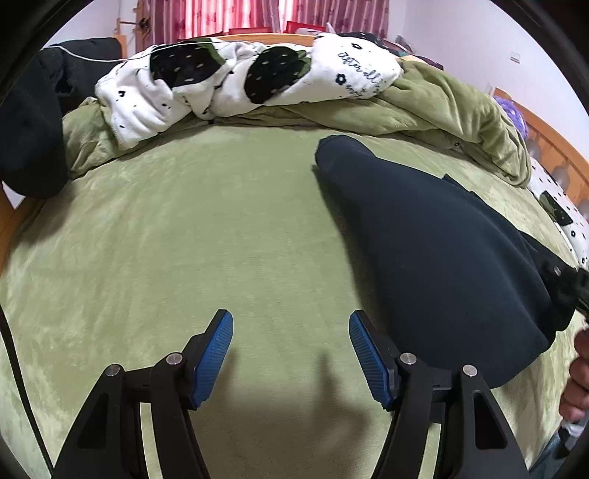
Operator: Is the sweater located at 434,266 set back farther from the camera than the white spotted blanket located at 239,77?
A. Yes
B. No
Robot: B
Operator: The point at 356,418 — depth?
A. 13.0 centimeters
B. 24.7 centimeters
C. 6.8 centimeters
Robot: A
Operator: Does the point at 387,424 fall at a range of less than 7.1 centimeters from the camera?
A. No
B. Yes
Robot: A
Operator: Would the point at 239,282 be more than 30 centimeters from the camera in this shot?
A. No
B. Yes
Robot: A
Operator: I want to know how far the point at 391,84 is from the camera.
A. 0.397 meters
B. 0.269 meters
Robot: A
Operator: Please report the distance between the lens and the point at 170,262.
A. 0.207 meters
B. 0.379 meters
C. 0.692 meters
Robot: A
